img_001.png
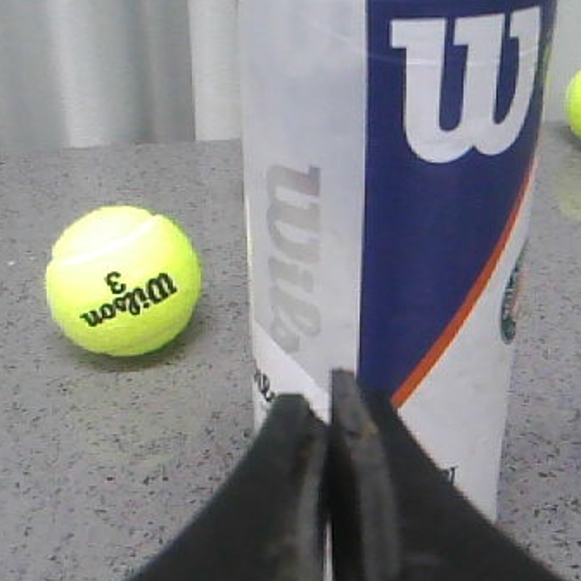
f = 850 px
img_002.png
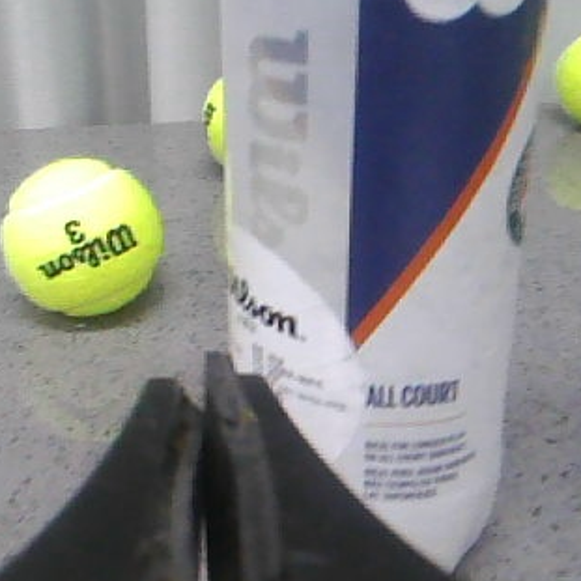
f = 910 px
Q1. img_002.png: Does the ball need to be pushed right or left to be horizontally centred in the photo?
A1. right

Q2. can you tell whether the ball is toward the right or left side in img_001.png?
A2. left

